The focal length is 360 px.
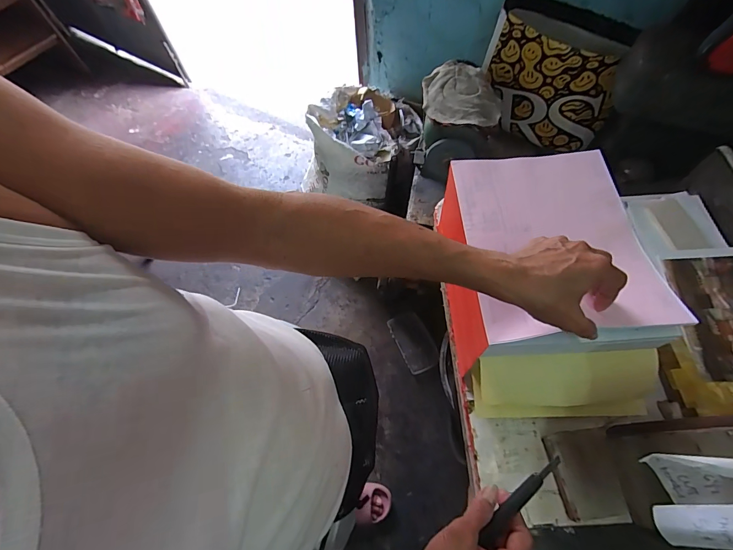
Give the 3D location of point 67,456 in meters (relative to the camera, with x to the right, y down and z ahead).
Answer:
(-0.121, 0.073, 0.146)

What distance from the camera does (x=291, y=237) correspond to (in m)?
0.324

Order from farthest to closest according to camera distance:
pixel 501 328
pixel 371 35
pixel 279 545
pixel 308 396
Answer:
pixel 371 35 > pixel 501 328 > pixel 308 396 > pixel 279 545

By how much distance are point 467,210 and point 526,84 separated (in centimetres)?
64.0

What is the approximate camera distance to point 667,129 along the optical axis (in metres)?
0.740

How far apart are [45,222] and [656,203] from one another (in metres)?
0.849

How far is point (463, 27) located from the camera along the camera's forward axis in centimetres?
103.9

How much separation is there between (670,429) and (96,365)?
1.448 feet

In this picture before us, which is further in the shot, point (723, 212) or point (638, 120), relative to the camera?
point (638, 120)

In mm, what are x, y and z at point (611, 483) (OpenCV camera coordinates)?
(318, 270, 465)

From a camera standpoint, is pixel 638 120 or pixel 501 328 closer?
pixel 501 328

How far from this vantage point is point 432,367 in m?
1.427

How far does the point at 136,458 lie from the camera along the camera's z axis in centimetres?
17.5

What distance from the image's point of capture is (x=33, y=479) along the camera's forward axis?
13.4 centimetres

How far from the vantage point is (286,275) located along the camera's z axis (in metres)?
1.718

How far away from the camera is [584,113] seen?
91.6cm

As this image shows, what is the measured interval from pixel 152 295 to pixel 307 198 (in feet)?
0.535

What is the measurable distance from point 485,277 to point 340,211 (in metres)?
0.148

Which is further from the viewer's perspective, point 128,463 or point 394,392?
point 394,392

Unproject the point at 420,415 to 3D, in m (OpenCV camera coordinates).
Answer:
(0.206, 0.538, 1.374)

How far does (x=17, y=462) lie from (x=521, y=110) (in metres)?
1.140

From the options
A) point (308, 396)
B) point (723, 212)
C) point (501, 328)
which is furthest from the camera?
point (723, 212)

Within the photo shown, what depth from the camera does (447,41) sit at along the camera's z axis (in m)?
1.090
